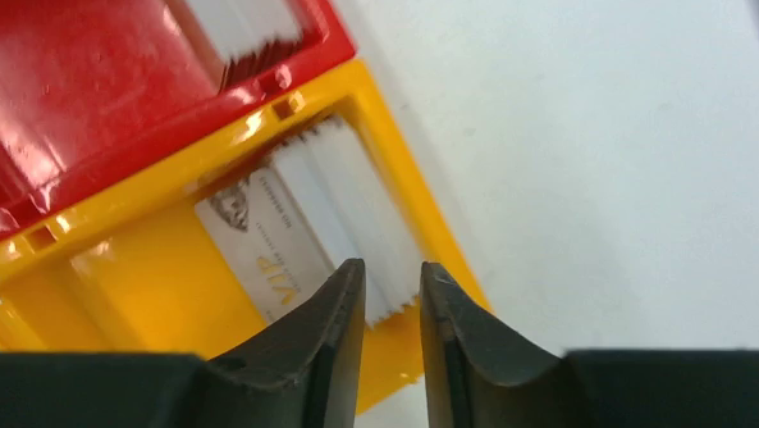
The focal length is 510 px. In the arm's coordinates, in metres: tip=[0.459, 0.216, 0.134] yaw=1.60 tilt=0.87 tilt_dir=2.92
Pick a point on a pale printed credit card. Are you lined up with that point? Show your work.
Pale printed credit card: at (252, 219)
Spot straight below the gripper: (351, 250)
Error right in the picture ≈ -0.040 m
Error up in the picture ≈ 0.011 m
Picture right, in the arm's axes = (cos(yaw), sin(yaw)) = (cos(1.60), sin(1.60)) = (-0.029, 1.000)
Picture up, in the arm's axes = (-sin(yaw), cos(yaw)) = (-1.000, -0.029)
Move = error right * picture right + error up * picture up = -0.040 * (-0.029, 1.000) + 0.011 * (-1.000, -0.029) = (-0.010, -0.040) m
New position = tip + move = (0.459, 0.216) + (-0.010, -0.040) = (0.449, 0.176) m
Distance to move = sqrt((-0.010)^2 + (-0.040)^2) = 0.041 m
Lined up (within 0.02 m)? 0.041 >= 0.02, so no
